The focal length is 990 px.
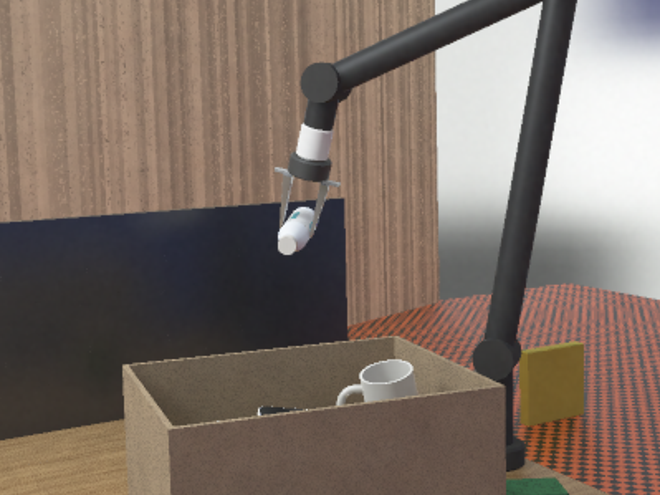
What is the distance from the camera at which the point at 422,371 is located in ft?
4.46

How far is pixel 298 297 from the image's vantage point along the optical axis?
6.452 ft

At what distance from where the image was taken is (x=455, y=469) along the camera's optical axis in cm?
115.7

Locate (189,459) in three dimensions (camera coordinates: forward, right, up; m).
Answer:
(1.040, -0.148, -0.223)

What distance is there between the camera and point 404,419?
112.6 cm

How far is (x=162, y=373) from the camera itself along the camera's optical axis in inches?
51.96

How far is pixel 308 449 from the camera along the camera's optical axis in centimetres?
108.7

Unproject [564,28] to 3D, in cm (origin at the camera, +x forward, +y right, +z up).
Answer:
(140.8, 33.4, 31.1)

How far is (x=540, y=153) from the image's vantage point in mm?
1440

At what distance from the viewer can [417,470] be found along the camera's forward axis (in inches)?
44.85

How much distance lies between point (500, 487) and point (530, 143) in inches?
20.22

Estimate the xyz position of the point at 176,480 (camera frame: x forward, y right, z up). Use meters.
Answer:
(1.037, -0.162, -0.245)

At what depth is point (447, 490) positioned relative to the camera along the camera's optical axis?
45.51 inches
